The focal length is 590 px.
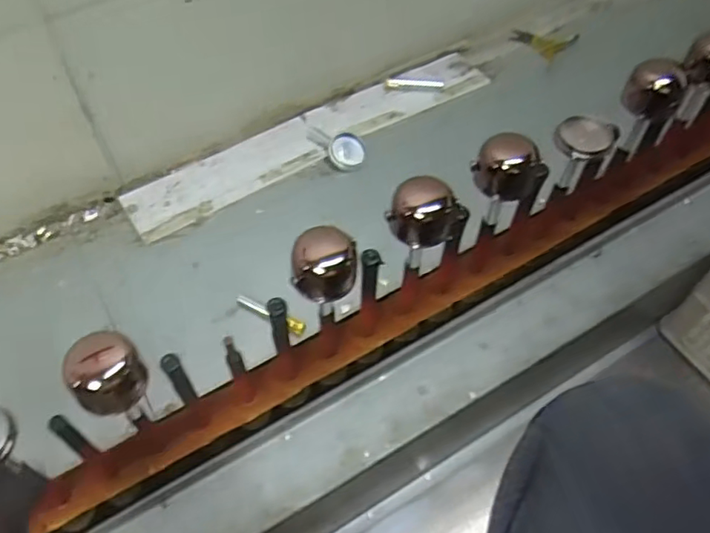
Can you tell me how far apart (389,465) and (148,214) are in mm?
454

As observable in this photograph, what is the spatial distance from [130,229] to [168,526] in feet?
1.246

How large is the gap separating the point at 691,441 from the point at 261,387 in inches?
15.26

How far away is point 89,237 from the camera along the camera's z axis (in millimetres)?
759

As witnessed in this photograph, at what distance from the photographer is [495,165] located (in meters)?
0.559

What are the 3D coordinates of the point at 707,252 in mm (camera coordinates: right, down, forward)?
(426, -18, 739)

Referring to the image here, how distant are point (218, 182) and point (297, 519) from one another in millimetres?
451

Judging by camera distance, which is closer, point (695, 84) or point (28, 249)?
point (695, 84)

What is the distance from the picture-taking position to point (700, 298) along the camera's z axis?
2.600ft

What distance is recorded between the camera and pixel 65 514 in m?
0.543

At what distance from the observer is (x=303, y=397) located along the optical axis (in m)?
0.657

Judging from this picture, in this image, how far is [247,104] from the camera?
2.736 feet

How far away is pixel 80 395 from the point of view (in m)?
0.434

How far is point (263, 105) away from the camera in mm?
848

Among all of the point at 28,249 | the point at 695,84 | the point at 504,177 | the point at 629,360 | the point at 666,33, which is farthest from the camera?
the point at 666,33

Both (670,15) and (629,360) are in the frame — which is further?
(670,15)

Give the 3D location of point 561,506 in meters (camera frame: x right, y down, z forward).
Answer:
(0.120, 0.141, 0.353)

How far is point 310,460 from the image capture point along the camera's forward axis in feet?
1.947

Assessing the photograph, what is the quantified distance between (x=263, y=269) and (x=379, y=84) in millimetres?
370

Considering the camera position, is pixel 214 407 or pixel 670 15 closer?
pixel 214 407

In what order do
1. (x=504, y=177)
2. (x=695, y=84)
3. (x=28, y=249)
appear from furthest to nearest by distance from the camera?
(x=28, y=249) → (x=695, y=84) → (x=504, y=177)

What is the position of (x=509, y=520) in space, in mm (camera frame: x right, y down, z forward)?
(104, 173, 407)

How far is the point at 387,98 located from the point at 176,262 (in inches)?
16.00
